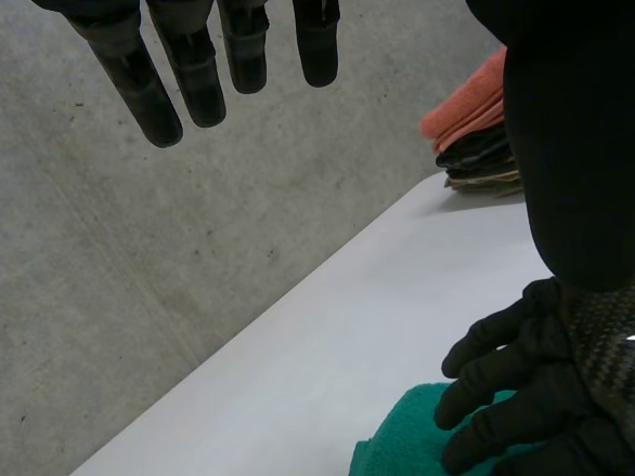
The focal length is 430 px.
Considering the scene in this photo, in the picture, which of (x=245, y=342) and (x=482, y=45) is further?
(x=482, y=45)

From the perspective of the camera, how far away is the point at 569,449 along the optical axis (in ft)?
0.506

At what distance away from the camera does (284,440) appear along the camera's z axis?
1.305 feet

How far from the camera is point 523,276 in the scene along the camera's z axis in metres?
0.427

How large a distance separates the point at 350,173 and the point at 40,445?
26.36 inches

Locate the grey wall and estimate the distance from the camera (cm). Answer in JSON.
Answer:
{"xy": [144, 275], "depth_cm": 65.0}

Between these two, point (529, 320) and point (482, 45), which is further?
point (482, 45)

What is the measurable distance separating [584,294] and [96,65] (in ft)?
2.276

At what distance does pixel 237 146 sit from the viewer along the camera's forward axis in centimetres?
74.5

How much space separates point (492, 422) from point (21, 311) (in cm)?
60.2

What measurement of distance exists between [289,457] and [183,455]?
15.9cm

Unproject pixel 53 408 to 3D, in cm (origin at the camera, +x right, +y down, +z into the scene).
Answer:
(-35.4, 23.0, 57.7)

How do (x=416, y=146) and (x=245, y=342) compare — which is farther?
(x=416, y=146)

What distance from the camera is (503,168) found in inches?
22.40

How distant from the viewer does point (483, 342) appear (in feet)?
0.723

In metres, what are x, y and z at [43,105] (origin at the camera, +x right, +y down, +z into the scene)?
(-0.379, -0.184, 0.593)

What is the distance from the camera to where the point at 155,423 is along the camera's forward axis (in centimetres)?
58.1

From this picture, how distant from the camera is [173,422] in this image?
0.554 metres
